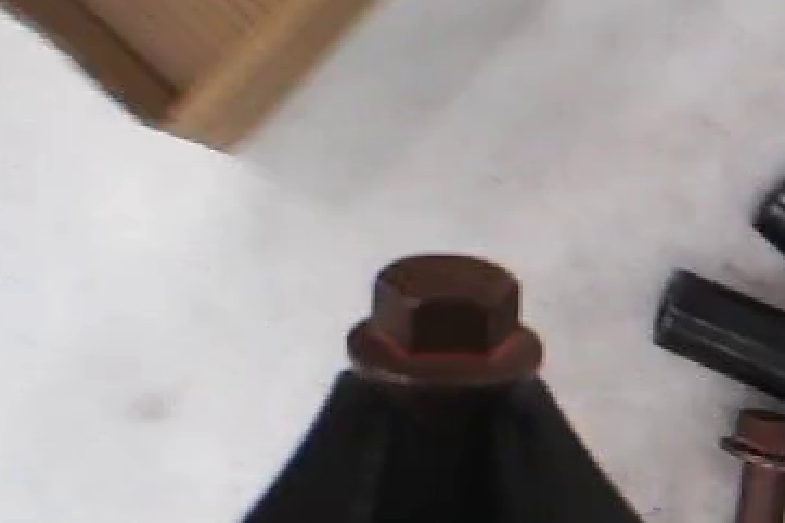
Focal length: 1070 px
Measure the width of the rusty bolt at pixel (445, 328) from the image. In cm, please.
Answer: 1.6 centimetres
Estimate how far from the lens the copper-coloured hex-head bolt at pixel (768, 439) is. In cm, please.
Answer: 22.9 centimetres
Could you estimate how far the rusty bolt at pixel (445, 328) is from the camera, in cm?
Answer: 10.5 centimetres
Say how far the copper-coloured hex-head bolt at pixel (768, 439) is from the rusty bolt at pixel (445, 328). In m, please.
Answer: 0.150 metres
